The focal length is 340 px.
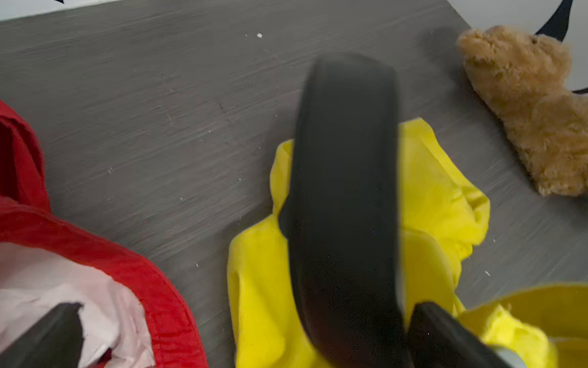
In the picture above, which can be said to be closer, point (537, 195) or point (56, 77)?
point (56, 77)

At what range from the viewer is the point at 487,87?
1.733 ft

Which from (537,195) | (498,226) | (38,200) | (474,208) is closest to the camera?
(38,200)

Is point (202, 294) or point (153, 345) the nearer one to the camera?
point (153, 345)

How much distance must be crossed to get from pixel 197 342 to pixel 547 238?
1.500 ft

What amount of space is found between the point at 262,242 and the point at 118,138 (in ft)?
0.60

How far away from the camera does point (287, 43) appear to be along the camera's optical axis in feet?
1.57

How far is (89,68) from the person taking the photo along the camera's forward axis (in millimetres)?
353

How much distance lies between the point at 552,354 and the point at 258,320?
0.17 m

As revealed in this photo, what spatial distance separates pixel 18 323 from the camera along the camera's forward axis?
211 millimetres

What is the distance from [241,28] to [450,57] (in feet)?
1.17

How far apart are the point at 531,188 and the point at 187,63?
49.3 cm

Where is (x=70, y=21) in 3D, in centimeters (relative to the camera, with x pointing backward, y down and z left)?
(-36.5, -18.7, 27.7)

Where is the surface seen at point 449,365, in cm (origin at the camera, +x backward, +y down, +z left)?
(-8.0, 3.3, -3.0)

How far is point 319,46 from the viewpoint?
0.50 meters

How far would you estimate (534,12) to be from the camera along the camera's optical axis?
61.1 cm

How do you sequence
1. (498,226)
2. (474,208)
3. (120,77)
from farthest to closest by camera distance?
(498,226)
(474,208)
(120,77)

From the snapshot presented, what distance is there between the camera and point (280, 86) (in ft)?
1.45

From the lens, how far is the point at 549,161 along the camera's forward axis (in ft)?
1.62

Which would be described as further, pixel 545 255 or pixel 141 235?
pixel 545 255

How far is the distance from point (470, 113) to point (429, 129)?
0.460 feet

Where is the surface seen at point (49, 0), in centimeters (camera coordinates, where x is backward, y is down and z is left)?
(-34.9, -20.7, 29.5)

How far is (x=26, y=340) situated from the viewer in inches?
2.92
